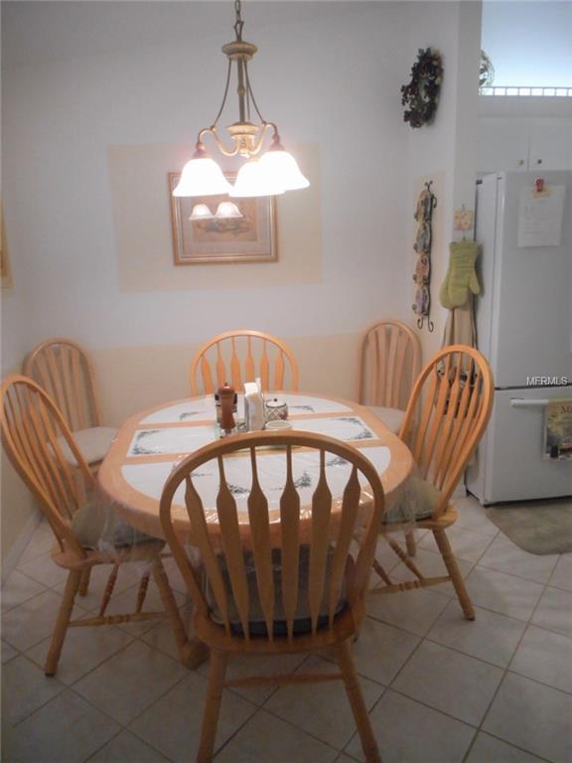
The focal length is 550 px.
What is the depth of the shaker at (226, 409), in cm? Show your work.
Edge pixels: (226, 384), (228, 434)
True size ≈ 18.7 cm
Size in pixels = √((228 − 226)² + (434 − 384)²) = 50 px
Distance from the camera = focal length × true size ÷ size in pixels = 550 × 18.7 ÷ 50 = 205.7 cm
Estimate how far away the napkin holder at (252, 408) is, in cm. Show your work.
Edge pixels: (251, 381), (255, 431)
True size ≈ 19.1 cm
Size in pixels = √((255 − 251)² + (431 − 381)²) = 50 px
Distance from the camera = focal length × true size ÷ size in pixels = 550 × 19.1 ÷ 50 = 210.1 cm
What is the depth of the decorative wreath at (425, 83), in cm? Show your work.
Edge pixels: (428, 47), (414, 129)
True size ≈ 45.6 cm
Size in pixels = √((428 − 414)² + (129 − 47)²) = 83 px
Distance from the camera = focal length × true size ÷ size in pixels = 550 × 45.6 ÷ 83 = 302.2 cm
